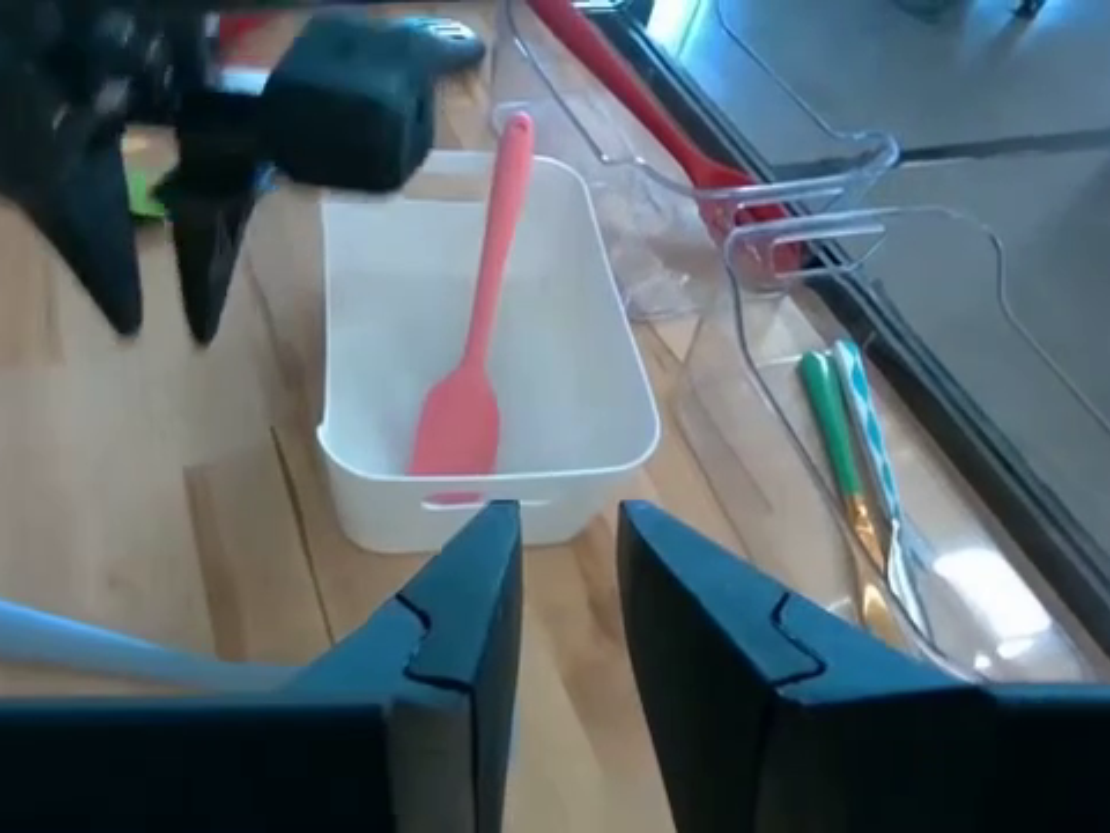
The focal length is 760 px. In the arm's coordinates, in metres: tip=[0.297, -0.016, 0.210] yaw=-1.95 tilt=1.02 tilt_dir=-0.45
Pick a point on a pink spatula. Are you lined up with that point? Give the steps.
Pink spatula: at (459, 424)
Going straight down, the gripper lands at: (473, 814)
Gap right in the picture: about -0.014 m
Gap up in the picture: about 0.161 m
Picture right, in the arm's axes = (cos(yaw), sin(yaw)) = (cos(-1.95), sin(-1.95)) = (-0.370, -0.929)
Picture up, in the arm's axes = (-sin(yaw), cos(yaw)) = (0.929, -0.370)
Move = gap right * picture right + gap up * picture up = -0.014 * (-0.370, -0.929) + 0.161 * (0.929, -0.370) = (0.155, -0.047) m
Target = tip + move = (0.297, -0.016) + (0.155, -0.047) = (0.452, -0.063) m
Distance to move = sqrt(0.155^2 + (-0.047)^2) = 0.162 m
Lined up (within 0.02 m)? 0.162 >= 0.02, so no
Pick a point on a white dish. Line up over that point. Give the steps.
White dish: at (354, 440)
Going straight down, the gripper lands at: (473, 814)
Gap right in the picture: about -0.064 m
Gap up in the picture: about 0.163 m
Picture right, in the arm's axes = (cos(yaw), sin(yaw)) = (cos(-1.95), sin(-1.95)) = (-0.370, -0.929)
Picture up, in the arm's axes = (-sin(yaw), cos(yaw)) = (0.929, -0.370)
Move = gap right * picture right + gap up * picture up = -0.064 * (-0.370, -0.929) + 0.163 * (0.929, -0.370) = (0.175, -0.001) m
Target = tip + move = (0.297, -0.016) + (0.175, -0.001) = (0.472, -0.017) m
Distance to move = sqrt(0.175^2 + (-0.001)^2) = 0.175 m
Lined up before the move (within 0.02 m)? 0.175 >= 0.02, so no
